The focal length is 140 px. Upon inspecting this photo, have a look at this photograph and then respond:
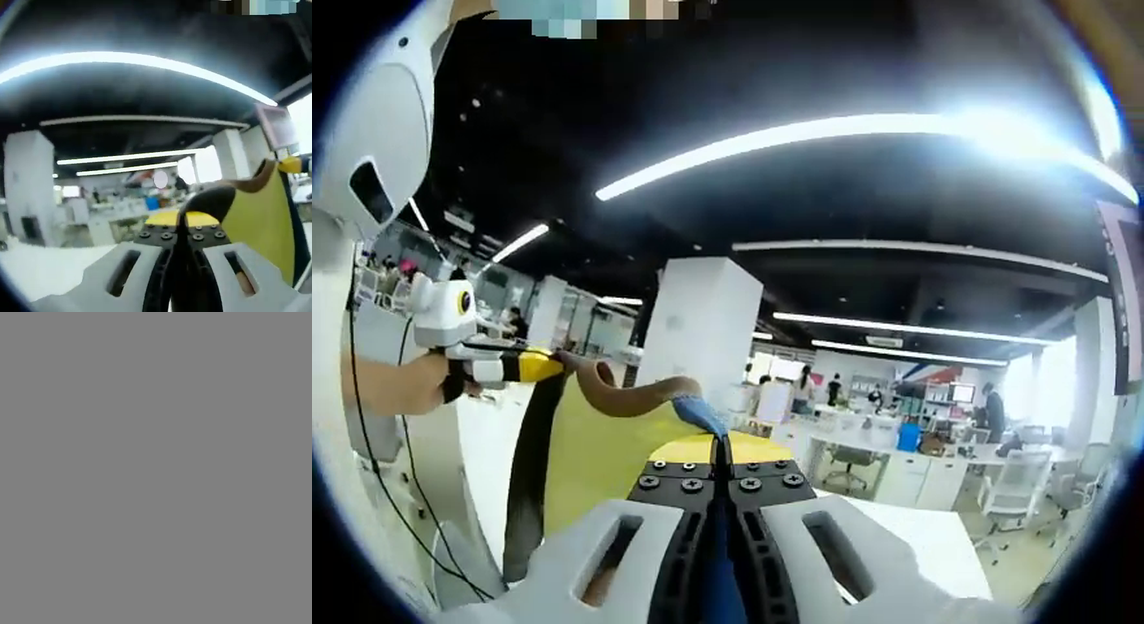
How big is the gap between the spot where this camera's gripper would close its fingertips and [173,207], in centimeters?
259.6

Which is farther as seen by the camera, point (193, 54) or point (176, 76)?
point (176, 76)

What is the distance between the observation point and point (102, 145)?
4.04 m

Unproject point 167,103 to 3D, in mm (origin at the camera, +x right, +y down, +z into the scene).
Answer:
(227, -1160, 2913)

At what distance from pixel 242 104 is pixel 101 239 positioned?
4.59 metres

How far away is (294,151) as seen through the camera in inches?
39.06

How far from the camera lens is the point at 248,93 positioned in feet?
6.63

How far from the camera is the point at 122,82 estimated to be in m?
2.12

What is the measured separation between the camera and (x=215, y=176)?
6.01 meters

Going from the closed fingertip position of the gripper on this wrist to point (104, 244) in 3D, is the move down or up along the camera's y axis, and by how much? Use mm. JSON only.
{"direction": "down", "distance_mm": 1516}

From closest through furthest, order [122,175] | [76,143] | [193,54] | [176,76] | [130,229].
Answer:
1. [193,54]
2. [176,76]
3. [130,229]
4. [76,143]
5. [122,175]

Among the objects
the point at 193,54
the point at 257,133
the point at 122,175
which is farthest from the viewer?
the point at 122,175

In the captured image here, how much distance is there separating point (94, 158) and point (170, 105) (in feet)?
11.36

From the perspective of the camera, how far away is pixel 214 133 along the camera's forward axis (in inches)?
187.29

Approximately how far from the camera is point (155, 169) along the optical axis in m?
7.19

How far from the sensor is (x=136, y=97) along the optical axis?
8.404 ft

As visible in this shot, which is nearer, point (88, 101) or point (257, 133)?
point (88, 101)

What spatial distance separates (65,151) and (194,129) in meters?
4.24

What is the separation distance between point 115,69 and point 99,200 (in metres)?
5.95

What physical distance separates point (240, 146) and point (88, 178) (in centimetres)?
724.3

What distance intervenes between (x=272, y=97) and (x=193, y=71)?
3.04 meters

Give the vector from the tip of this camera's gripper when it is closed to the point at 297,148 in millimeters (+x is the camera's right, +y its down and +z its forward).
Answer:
(1721, -123, 901)

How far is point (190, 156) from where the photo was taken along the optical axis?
24.762 feet

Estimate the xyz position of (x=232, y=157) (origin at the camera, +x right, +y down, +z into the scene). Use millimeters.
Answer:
(2477, 45, 4022)

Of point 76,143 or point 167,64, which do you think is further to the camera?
point 76,143

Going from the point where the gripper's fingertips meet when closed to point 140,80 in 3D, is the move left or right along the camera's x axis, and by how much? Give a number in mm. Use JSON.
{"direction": "left", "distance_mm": 334}

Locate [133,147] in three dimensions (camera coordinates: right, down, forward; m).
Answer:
(-0.769, -0.293, 4.670)
